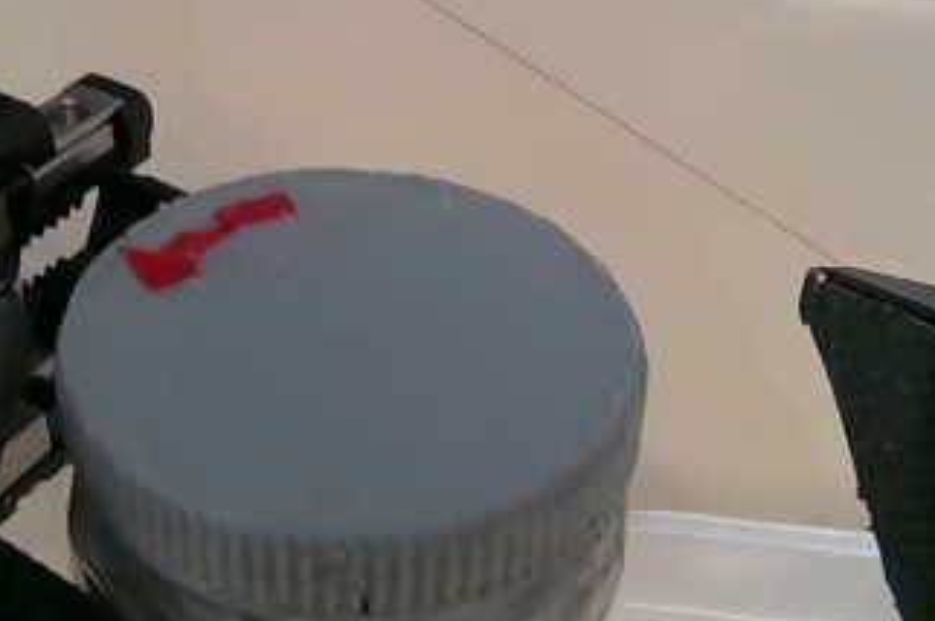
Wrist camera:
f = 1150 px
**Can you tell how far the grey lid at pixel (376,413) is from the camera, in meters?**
0.087 meters

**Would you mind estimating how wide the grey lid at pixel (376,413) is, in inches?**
1.8 inches

